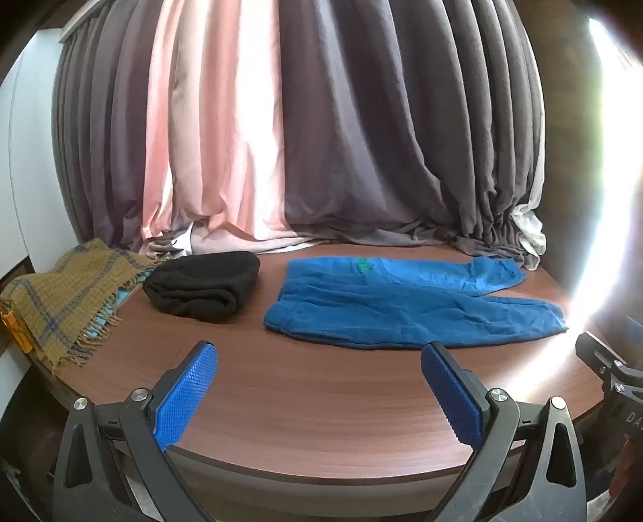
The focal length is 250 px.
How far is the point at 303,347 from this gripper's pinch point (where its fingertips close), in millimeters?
276

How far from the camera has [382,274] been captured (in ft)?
1.78

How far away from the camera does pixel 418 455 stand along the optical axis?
0.704 ft

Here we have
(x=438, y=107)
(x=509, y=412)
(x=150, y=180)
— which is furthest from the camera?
(x=150, y=180)

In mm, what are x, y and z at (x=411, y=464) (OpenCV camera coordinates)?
(106, 218, 206)

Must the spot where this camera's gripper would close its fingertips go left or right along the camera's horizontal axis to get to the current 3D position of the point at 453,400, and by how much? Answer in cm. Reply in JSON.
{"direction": "right", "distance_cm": 5.1}

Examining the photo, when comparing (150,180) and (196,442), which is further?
(150,180)

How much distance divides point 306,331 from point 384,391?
159 millimetres

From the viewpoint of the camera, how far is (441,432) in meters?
0.23

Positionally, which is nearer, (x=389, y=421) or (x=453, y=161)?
(x=389, y=421)

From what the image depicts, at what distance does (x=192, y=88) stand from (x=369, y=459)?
2.677 feet

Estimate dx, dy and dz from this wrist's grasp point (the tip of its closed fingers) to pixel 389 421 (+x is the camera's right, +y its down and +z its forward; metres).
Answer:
(0.089, 0.151, 0.132)

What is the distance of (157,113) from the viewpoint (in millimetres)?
474

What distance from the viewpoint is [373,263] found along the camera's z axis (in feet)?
1.89

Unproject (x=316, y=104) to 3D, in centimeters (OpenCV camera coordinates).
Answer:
(-0.5, -40.8, 49.5)

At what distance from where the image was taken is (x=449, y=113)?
0.45m

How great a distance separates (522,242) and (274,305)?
70.8 centimetres

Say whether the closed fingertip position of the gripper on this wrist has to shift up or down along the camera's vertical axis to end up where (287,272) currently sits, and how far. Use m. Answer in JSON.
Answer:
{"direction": "up", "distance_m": 0.038}

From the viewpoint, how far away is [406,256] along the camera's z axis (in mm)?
644

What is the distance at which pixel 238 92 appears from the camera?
1.461 feet

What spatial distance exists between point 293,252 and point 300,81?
478mm

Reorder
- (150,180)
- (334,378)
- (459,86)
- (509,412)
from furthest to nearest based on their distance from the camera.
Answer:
(150,180)
(459,86)
(334,378)
(509,412)

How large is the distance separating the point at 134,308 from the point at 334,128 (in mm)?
666

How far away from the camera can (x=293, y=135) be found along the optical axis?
588 mm

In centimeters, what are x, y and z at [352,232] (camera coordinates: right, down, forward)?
(9.9, -12.3, 72.6)

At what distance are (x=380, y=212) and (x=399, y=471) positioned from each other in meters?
0.62
